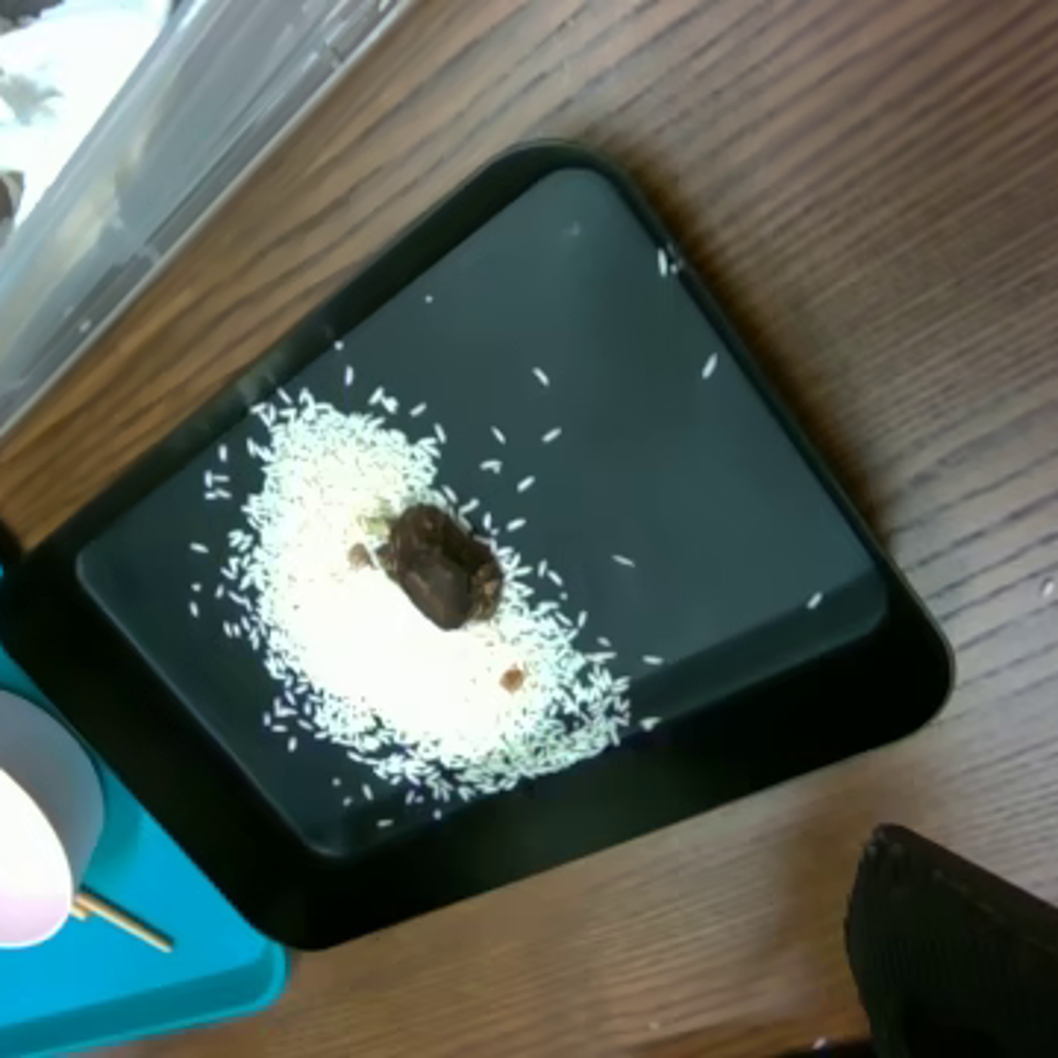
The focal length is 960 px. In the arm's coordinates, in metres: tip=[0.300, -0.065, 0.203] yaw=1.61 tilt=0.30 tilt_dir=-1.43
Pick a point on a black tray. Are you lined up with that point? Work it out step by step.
Black tray: at (536, 280)
Where the gripper would land: (604, 341)
Error right in the picture ≈ -0.020 m
Error up in the picture ≈ 0.016 m
Picture right, in the arm's axes = (cos(yaw), sin(yaw)) = (cos(1.61), sin(1.61)) = (-0.039, 0.999)
Picture up, in the arm's axes = (-sin(yaw), cos(yaw)) = (-0.999, -0.039)
Move = error right * picture right + error up * picture up = -0.020 * (-0.039, 0.999) + 0.016 * (-0.999, -0.039) = (-0.015, -0.021) m
Goal = tip + move = (0.300, -0.065) + (-0.015, -0.021) = (0.285, -0.086) m
Distance to move = sqrt((-0.015)^2 + (-0.021)^2) = 0.026 m
Lined up (within 0.02 m)? 0.026 >= 0.02, so no
